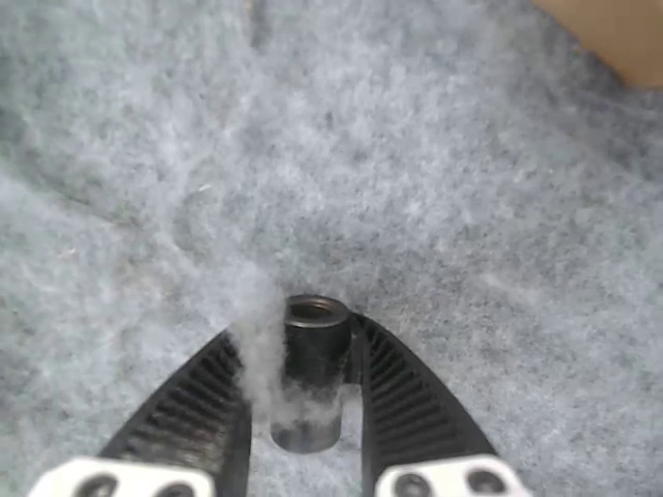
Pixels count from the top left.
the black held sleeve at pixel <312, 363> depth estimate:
0.11 metres
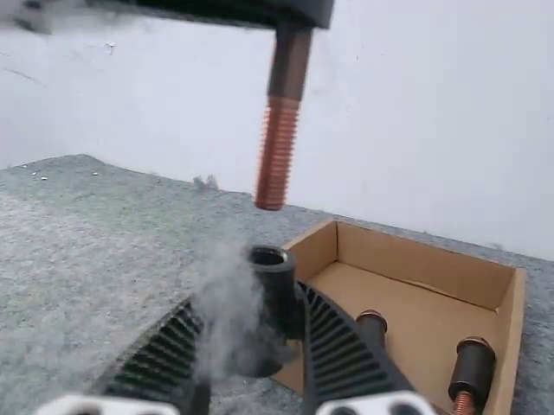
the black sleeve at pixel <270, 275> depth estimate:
0.10 metres
